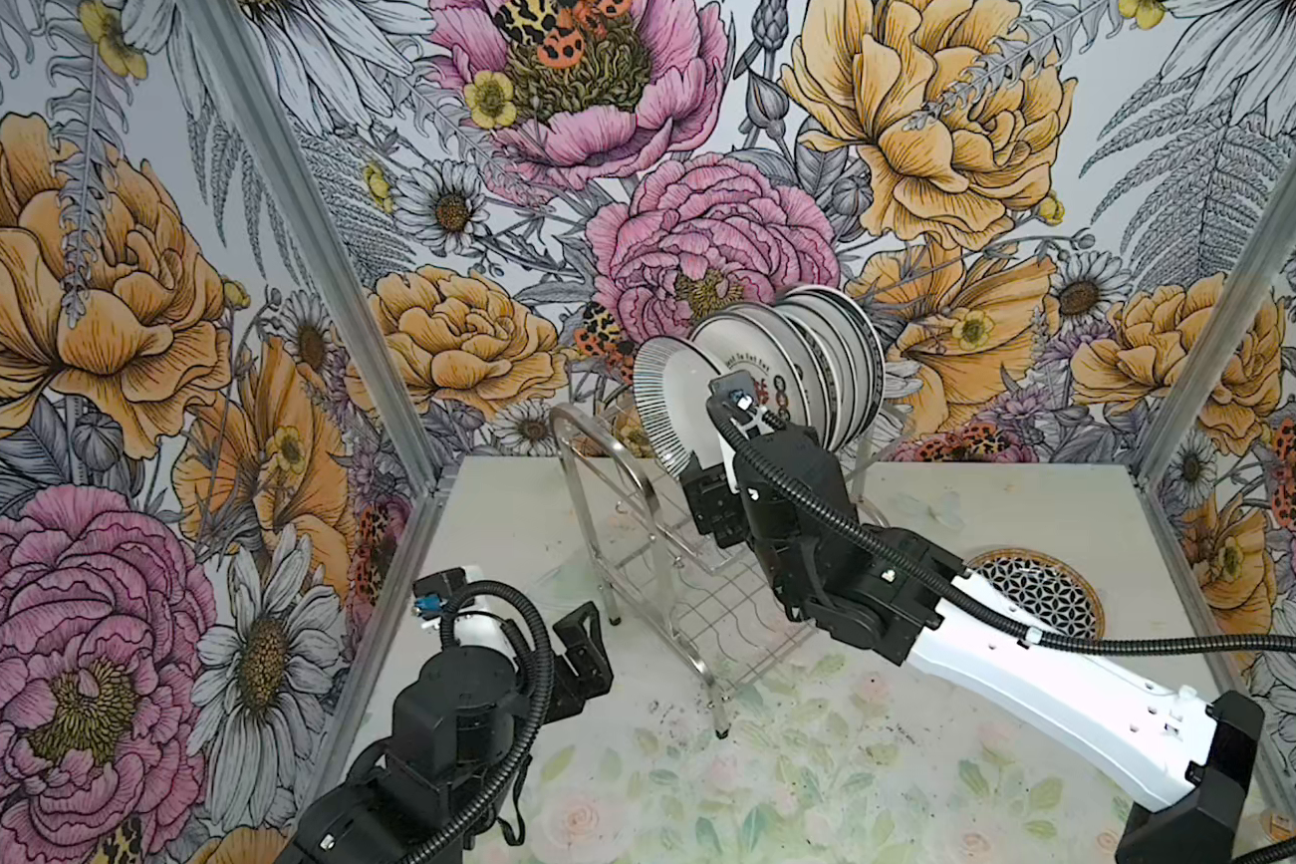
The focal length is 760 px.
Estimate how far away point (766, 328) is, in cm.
72.1
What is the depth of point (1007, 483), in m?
1.231
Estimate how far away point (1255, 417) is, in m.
1.024
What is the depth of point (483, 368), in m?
1.125
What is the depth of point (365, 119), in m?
0.864
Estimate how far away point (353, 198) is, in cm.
93.0
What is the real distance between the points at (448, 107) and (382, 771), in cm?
74.1
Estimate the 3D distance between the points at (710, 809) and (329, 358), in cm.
76.7
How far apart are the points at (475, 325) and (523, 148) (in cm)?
26.6
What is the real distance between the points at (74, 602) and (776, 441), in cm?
60.1
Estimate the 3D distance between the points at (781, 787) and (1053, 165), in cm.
81.5
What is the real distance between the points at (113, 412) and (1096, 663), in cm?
82.0
